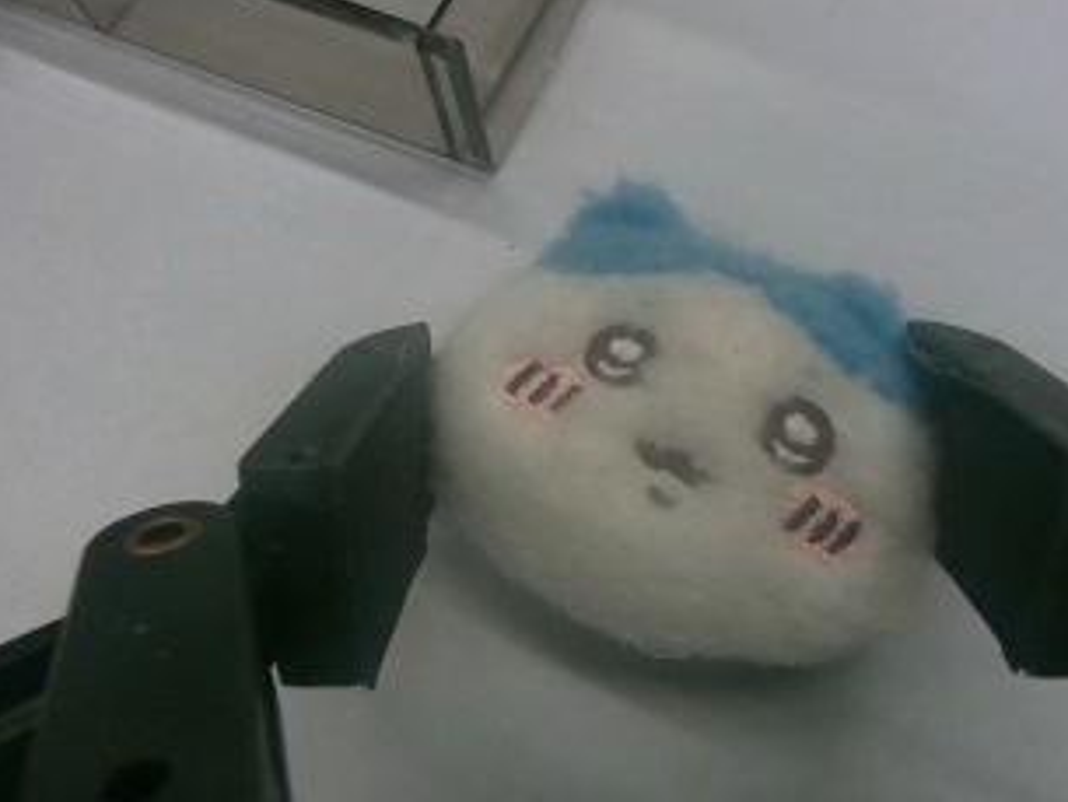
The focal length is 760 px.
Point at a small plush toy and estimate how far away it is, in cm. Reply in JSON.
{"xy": [688, 453], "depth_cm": 7.2}
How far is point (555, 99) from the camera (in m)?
0.135
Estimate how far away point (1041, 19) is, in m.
0.143
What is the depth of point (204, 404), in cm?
11.5
